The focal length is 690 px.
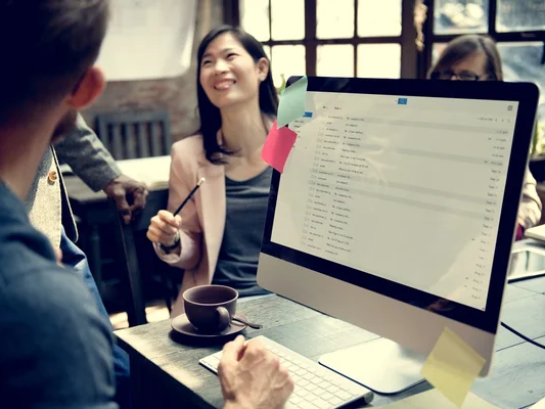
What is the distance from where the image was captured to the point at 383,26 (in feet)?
11.5

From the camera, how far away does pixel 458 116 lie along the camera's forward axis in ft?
3.16

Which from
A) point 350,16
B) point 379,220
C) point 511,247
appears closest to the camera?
point 511,247

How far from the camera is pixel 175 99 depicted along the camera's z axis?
15.7 ft

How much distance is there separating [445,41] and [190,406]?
95.6 inches

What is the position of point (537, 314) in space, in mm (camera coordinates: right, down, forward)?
(500, 208, 1306)

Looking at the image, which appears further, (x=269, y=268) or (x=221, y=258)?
(x=221, y=258)

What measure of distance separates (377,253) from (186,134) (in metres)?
3.90

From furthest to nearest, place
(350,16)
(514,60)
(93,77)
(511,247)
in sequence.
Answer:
1. (350,16)
2. (514,60)
3. (511,247)
4. (93,77)

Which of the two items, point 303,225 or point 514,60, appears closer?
point 303,225

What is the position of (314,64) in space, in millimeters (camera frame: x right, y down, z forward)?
(243, -807, 4000)

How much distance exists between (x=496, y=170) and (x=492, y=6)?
7.34 feet

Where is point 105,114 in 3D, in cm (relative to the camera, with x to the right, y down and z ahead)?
(-110, -59, 454)

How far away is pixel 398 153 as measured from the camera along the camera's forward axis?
103 cm

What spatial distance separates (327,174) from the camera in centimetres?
113

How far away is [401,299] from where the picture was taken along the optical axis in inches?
39.8

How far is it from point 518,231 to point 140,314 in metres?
1.02

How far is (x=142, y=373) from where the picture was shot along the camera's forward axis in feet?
3.99

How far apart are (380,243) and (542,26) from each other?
2123 mm

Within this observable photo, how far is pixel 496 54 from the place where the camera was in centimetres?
220

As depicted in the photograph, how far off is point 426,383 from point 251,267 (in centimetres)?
96

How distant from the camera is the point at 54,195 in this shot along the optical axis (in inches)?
56.6

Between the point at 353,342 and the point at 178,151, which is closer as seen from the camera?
the point at 353,342
